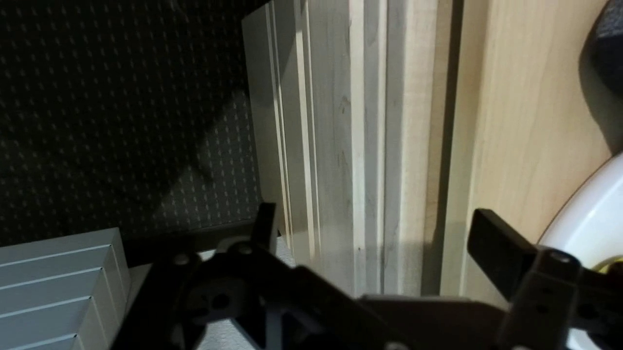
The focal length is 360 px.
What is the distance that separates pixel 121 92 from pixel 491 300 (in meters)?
0.808

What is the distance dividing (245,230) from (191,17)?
0.517m

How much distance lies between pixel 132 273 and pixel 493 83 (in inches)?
32.20

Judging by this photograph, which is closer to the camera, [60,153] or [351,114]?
[351,114]

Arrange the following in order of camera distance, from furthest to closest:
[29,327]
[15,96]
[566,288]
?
[15,96] → [29,327] → [566,288]

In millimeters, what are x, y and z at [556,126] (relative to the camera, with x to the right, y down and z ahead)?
(129, -26, 189)

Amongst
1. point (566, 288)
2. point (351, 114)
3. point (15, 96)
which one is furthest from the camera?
point (15, 96)

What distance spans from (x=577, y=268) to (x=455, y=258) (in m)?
0.103

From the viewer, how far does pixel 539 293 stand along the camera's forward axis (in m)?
0.091

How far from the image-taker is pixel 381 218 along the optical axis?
0.251 meters

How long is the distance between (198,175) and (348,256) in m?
0.640

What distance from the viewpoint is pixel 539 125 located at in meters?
0.185

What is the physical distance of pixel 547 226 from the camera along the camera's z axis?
0.697 feet

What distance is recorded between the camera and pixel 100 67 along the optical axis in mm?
752

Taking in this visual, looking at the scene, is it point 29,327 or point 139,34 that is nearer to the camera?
point 29,327

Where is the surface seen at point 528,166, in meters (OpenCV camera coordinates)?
(0.116, -0.005, 0.192)

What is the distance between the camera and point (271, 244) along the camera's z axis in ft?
0.417

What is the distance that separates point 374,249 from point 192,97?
2.236ft

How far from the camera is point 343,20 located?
25.7cm

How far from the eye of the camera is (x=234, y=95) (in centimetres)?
84.6

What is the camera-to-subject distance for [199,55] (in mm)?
797

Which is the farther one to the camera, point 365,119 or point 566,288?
point 365,119

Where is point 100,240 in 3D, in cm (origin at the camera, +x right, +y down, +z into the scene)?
(-38.7, 11.8, 65.7)
